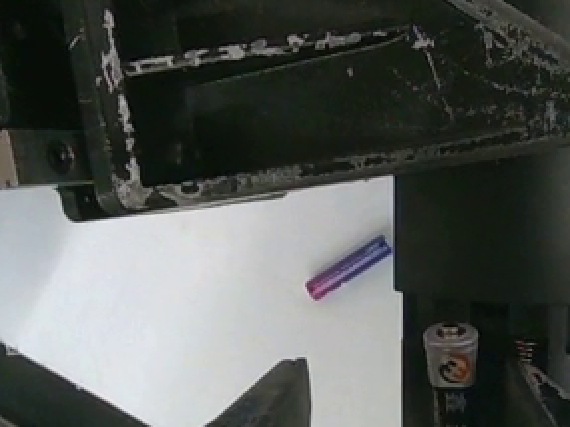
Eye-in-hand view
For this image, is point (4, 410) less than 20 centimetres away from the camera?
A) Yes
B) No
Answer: B
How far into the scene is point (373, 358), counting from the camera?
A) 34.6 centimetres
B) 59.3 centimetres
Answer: A
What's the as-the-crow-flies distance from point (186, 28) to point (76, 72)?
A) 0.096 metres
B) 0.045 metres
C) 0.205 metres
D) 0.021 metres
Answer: D
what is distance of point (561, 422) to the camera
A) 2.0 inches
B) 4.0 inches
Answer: B
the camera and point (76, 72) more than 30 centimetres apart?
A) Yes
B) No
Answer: B
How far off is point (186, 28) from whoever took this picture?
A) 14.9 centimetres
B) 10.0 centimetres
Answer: A
